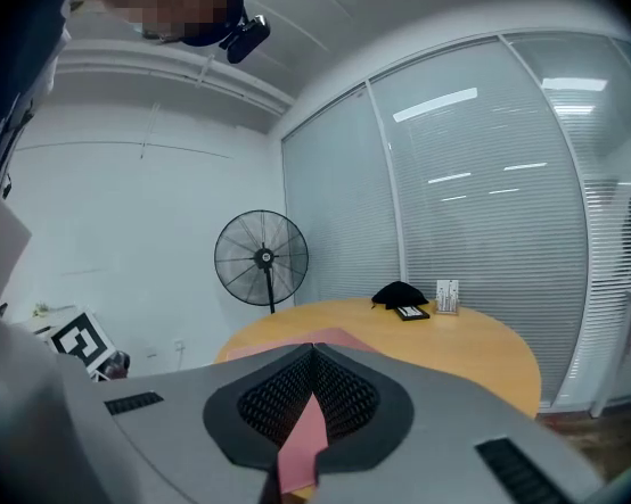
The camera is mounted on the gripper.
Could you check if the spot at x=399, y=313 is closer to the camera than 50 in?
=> Yes.
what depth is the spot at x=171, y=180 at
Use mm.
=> 1133
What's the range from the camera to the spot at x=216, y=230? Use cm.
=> 137.6
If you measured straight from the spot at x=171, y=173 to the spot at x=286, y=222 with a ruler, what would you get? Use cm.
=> 108.0
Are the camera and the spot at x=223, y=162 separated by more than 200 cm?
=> No.
